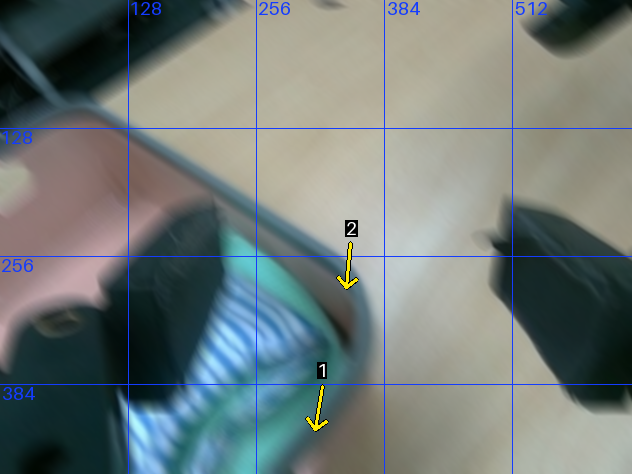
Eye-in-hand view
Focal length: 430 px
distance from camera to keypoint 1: 0.135 m
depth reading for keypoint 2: 0.165 m
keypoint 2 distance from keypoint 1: 0.053 m
